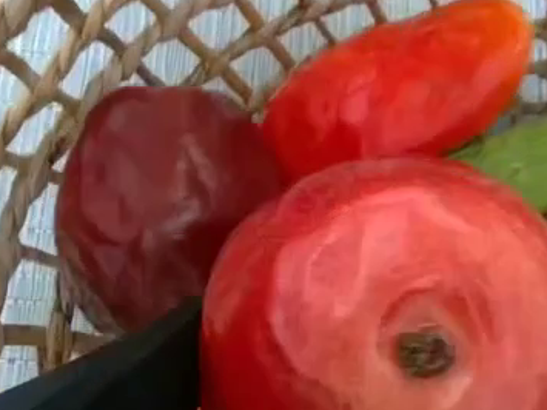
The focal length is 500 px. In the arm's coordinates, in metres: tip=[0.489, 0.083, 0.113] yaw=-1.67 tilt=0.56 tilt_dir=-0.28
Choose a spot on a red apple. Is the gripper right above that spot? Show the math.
Red apple: pixel (395, 353)
Spot straight below the gripper: (394, 315)
Offset right in the picture ≈ -0.006 m
Offset up in the picture ≈ -0.007 m
Picture right, in the arm's axes = (cos(yaw), sin(yaw)) = (cos(-1.67), sin(-1.67)) = (-0.099, -0.995)
Picture up, in the arm's axes = (-sin(yaw), cos(yaw)) = (0.995, -0.099)
Move = offset right × picture right + offset up × picture up = -0.006 × (-0.099, -0.995) + (-0.007) × (0.995, -0.099) = (-0.006, 0.007) m
New position = tip + move = (0.489, 0.083) + (-0.006, 0.007) = (0.483, 0.090) m
Distance to move = √((-0.006)² + 0.007²) = 0.009 m
Lined up (within 0.02 m)? 0.009 < 0.02, so yes
